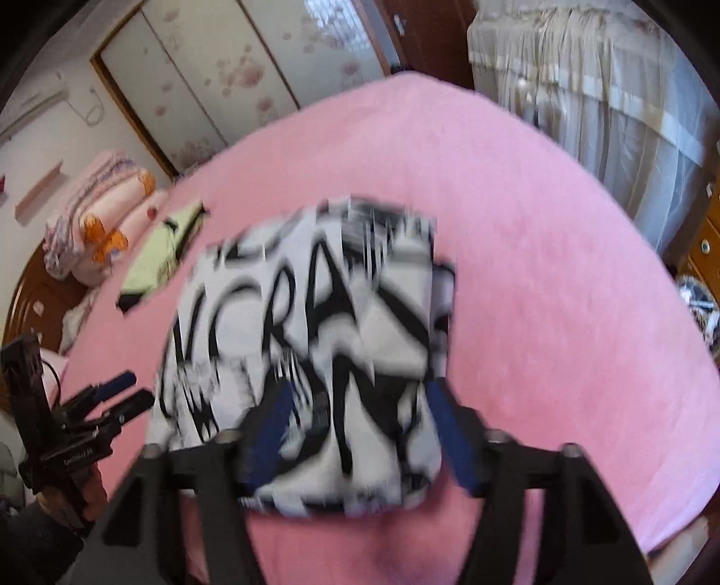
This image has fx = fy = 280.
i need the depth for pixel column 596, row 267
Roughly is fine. 18 cm
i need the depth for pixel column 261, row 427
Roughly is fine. 8 cm
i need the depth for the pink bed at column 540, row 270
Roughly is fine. 20 cm
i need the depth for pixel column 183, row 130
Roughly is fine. 158 cm
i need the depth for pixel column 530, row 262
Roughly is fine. 21 cm
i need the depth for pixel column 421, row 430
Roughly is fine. 14 cm
